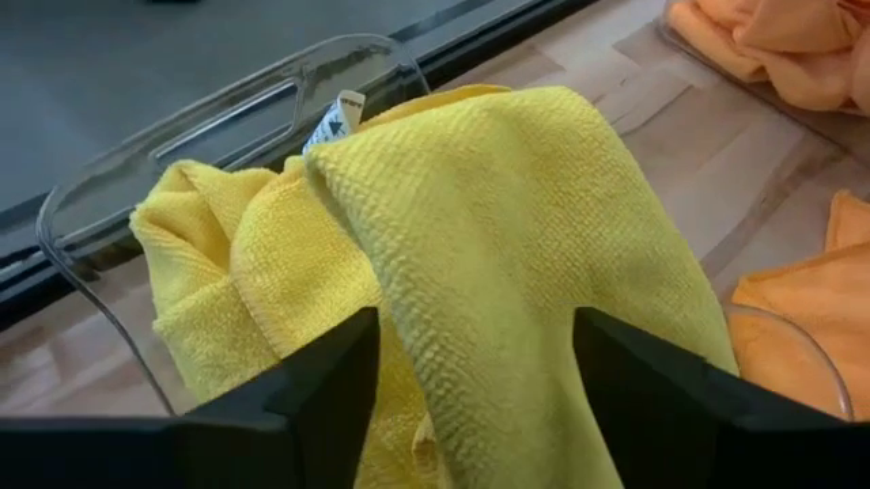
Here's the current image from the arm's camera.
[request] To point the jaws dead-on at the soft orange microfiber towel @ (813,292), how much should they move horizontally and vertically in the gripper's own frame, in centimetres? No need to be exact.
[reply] Shift 21 centimetres right and 6 centimetres down.
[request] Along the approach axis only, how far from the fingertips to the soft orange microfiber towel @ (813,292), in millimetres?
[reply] 135 millimetres forward.
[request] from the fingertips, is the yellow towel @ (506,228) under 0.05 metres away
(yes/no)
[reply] yes
